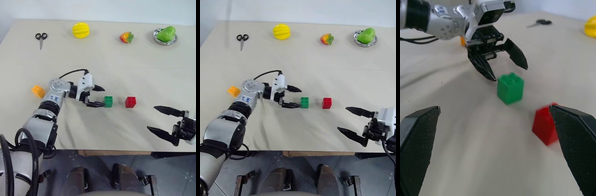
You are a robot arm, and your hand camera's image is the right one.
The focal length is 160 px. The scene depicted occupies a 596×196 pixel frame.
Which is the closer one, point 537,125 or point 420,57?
point 537,125

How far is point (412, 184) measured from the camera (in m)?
0.062

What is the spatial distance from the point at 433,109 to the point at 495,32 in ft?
0.794

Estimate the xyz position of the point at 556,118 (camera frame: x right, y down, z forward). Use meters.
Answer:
(0.035, 0.012, 0.099)

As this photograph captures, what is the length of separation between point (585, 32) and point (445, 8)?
0.458 meters

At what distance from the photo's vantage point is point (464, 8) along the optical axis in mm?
309

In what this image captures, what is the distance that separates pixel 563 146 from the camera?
9.0cm

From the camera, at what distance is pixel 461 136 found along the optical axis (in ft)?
0.679

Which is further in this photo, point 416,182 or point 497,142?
point 497,142

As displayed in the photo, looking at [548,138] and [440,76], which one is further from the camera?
[440,76]

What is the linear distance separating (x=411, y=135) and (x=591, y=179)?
76mm

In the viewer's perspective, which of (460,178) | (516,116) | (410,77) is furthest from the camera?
(410,77)

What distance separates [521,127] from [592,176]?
155 mm

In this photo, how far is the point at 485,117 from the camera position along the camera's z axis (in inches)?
9.26

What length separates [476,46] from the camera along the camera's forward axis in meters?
0.290

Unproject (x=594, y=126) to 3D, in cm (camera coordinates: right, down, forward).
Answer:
(4.1, 1.2, 7.2)

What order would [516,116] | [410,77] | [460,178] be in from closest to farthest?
1. [460,178]
2. [516,116]
3. [410,77]

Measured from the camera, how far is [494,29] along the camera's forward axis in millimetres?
298

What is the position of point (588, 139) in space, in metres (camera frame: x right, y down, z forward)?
(0.038, 0.017, 0.069)

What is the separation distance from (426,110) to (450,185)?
4.25 inches

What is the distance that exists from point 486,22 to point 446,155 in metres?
0.222

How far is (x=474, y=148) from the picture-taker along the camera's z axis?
7.61 inches

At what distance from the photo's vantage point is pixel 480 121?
229 millimetres
